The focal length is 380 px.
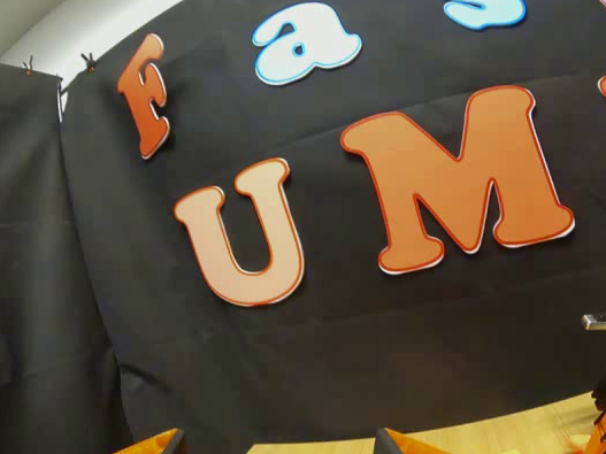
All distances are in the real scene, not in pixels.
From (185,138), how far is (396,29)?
57.3cm

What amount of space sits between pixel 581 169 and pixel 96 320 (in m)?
1.297

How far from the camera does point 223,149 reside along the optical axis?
2.646ft

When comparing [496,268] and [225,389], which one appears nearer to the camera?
[496,268]

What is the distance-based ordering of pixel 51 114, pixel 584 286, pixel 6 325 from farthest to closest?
pixel 51 114, pixel 6 325, pixel 584 286

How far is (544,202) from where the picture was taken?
579mm

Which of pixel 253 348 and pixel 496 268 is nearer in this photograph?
pixel 496 268

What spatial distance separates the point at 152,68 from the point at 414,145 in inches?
29.70

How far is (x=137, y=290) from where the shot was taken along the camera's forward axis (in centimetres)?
87.4

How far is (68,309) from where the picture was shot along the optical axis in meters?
0.882

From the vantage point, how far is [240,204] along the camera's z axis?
78.6 centimetres

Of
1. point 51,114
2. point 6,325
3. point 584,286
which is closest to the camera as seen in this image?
point 584,286

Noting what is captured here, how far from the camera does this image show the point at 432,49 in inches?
25.50

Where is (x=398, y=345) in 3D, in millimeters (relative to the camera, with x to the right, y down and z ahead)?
(193, 260, 676)

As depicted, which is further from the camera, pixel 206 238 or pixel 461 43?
pixel 206 238

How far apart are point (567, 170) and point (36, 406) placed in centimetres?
138.2

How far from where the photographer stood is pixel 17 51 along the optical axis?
1.215 meters

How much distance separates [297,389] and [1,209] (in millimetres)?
993

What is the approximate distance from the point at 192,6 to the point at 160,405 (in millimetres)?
1315

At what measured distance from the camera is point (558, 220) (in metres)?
0.570

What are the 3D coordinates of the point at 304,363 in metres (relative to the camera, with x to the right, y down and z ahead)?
(0.006, 0.329, 0.732)

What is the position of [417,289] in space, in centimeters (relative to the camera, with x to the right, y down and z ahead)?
(22.0, 12.8, 66.6)

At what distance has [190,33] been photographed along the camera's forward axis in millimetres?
869
